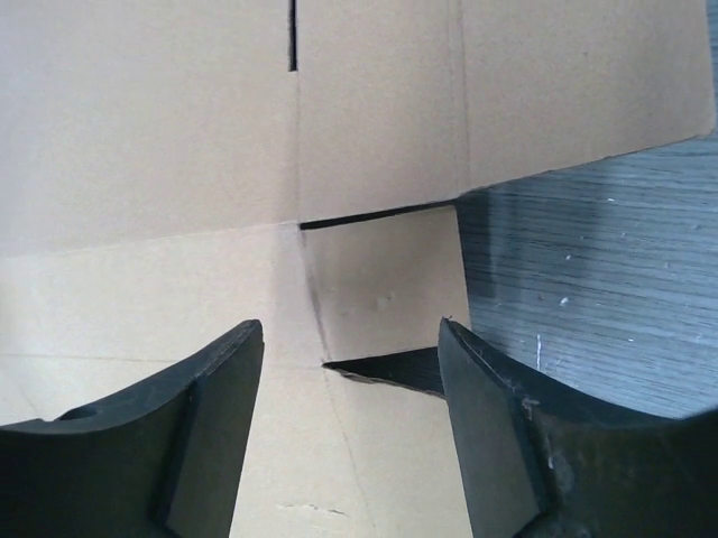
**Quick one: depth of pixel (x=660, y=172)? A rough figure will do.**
0.15 metres

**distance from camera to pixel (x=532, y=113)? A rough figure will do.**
0.16 metres

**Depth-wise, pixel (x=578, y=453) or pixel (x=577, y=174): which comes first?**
pixel (x=578, y=453)

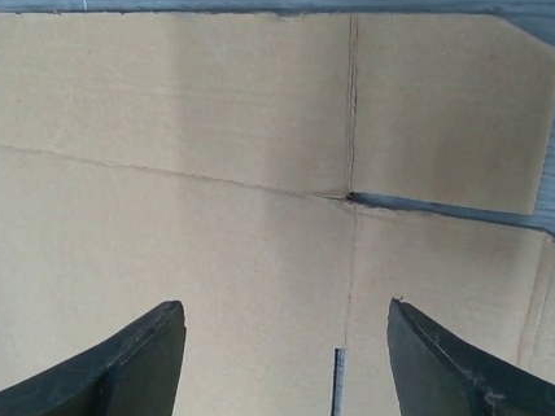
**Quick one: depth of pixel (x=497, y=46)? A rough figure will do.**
0.14 metres

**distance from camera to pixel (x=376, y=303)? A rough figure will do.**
0.18 metres

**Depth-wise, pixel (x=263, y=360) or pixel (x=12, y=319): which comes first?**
pixel (x=263, y=360)

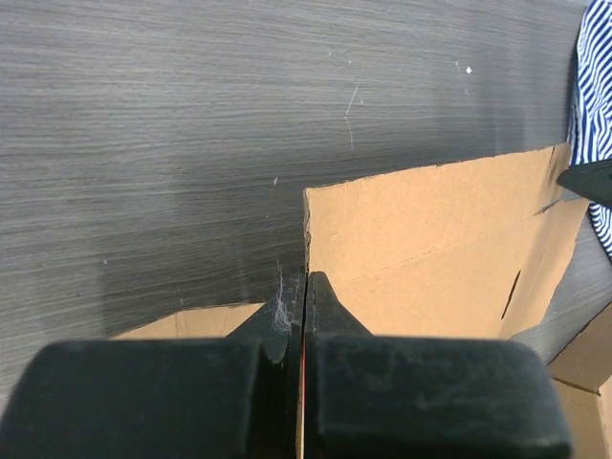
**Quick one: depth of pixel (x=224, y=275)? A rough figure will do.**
0.27 metres

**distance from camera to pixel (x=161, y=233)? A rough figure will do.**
0.25 metres

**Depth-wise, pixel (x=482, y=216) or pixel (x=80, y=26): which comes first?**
pixel (x=80, y=26)

